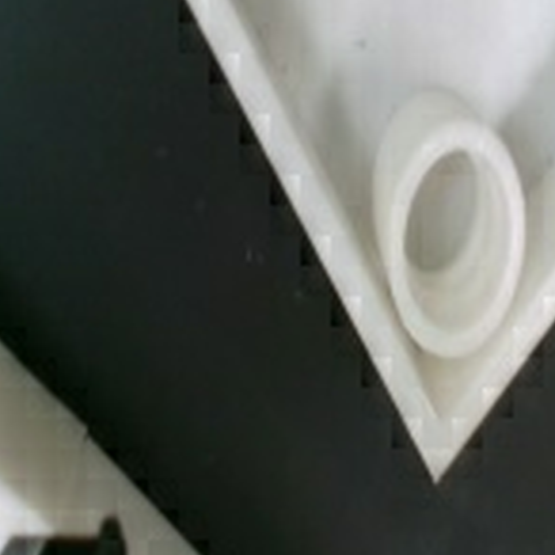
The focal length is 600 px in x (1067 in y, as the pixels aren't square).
Please report the distance between the lens and the surface at x=210, y=553.

By my estimate, the surface at x=210, y=553 is 0.180 m from the camera.

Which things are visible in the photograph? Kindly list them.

A white hollow cylindrical piece, a white tray-like object with raised edges, a dark surface, a pale area at the lower left and a small black object at the bottom edge are visible.

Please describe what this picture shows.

The picture shows a white, ring-shaped hollow piece near the pointed corner of a white, raised-edged tray-like object, set against a dark surface.

What's the range from the camera to the surface at x=134, y=366?

The estimated depth of the surface at x=134, y=366 from the camera is 0.168 m.

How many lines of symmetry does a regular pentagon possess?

A regular pentagon possesses five lines of symmetry.

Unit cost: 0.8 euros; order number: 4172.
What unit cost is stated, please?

0.8 euros

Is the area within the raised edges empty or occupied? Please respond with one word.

Occupied

